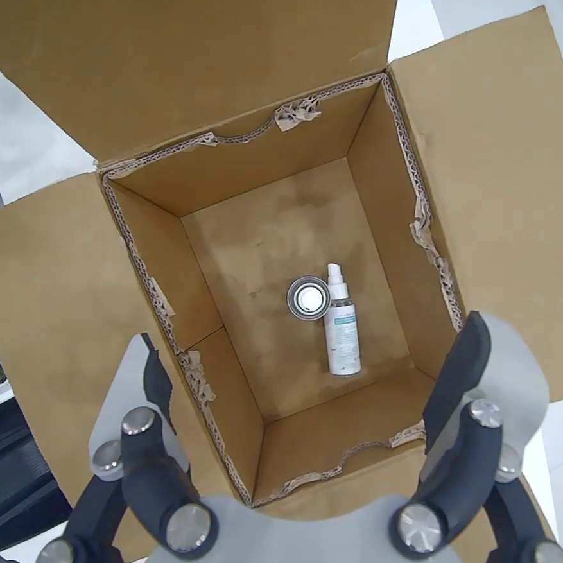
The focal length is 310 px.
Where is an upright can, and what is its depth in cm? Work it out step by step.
Pixel: (307, 298)
Edges: (308, 276), (308, 320)
Span in pixels = 320 - 276 = 44 px
Real span: about 5.0 cm
Distance = focal length * real span / span in pixels = 310 * 5.0 / 44 = 35.2 cm
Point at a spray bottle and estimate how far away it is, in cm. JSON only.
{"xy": [343, 333], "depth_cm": 36.3}
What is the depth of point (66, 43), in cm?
13.1
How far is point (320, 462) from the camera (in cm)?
28.7
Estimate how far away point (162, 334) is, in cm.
23.5
